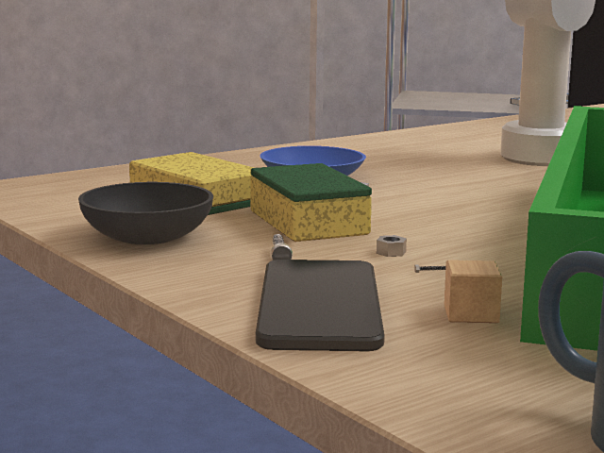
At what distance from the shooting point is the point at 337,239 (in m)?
0.81

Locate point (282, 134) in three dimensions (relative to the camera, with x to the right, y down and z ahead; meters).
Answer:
(-0.069, -0.328, 3.870)

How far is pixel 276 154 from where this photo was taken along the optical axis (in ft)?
3.37

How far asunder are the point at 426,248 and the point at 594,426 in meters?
0.31

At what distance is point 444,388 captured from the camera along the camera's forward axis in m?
0.54

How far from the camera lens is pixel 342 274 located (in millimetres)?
697

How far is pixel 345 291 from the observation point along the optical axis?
664 millimetres

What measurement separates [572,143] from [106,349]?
2107mm

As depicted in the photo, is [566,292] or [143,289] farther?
[143,289]

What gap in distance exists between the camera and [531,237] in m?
0.59

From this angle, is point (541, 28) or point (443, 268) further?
point (541, 28)

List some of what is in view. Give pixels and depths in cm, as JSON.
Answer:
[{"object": "cube", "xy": [473, 292], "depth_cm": 63.0}, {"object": "nut", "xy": [391, 245], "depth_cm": 76.2}]

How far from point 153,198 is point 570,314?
1.211 ft

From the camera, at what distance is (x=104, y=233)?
78.0 centimetres

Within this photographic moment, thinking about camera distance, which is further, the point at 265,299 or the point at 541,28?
the point at 541,28

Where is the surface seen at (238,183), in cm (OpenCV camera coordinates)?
(-5.2, -3.5, 88.5)

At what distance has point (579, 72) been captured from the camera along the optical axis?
192.9 centimetres

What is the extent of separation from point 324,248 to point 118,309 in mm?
162
